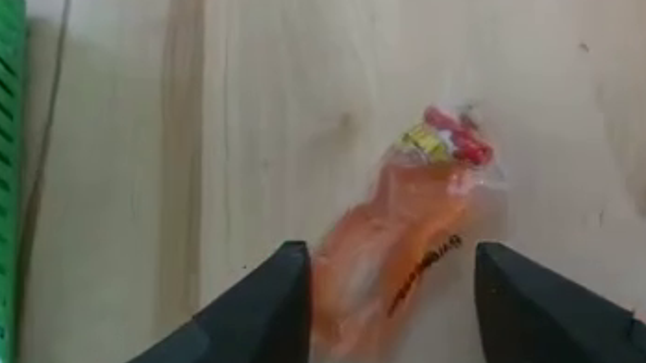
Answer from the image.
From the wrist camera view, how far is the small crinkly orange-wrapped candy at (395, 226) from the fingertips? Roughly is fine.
1 centimetre

